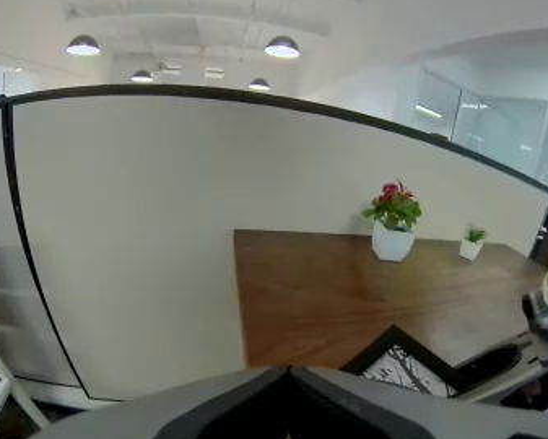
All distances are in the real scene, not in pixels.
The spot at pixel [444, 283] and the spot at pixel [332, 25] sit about 200.7 inches from each other.
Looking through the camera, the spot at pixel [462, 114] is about 123.2 inches away.
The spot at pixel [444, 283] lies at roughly 15.4 inches from the camera.
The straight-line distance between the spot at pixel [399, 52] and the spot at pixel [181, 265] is 140.7 inches.
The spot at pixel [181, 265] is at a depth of 20.4 inches.
